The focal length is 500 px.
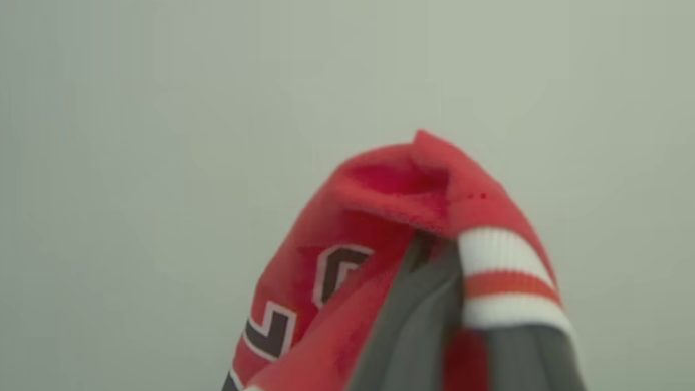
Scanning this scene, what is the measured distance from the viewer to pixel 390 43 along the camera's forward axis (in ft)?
1.850

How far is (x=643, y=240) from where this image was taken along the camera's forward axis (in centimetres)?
57.6

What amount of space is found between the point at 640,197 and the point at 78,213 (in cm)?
69.7

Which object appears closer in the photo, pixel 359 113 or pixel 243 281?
pixel 359 113

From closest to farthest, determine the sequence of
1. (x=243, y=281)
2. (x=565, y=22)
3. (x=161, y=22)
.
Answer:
(x=565, y=22), (x=161, y=22), (x=243, y=281)

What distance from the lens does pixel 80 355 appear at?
74.3cm

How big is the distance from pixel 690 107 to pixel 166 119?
2.037 feet

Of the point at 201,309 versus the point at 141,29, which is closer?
the point at 141,29

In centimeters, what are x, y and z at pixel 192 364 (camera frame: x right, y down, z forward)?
(-20.6, 22.8, 72.8)

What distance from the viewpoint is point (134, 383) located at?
74.7cm

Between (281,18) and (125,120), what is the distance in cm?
22.5

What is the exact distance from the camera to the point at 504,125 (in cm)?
56.7

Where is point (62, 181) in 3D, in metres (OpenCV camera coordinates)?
(-0.342, -0.018, 0.674)

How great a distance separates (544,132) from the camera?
0.561 metres

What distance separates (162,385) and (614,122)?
69.0 cm

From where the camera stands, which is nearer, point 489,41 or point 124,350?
point 489,41

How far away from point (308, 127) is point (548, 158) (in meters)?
0.290

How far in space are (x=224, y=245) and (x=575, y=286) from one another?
451 mm

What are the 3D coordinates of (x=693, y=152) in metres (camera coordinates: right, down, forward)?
(0.414, -0.052, 0.536)

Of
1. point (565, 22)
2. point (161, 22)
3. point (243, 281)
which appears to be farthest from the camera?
point (243, 281)

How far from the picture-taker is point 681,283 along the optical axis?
1.911 feet

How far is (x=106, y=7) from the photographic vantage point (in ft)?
1.984

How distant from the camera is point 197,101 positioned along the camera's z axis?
2.035 ft
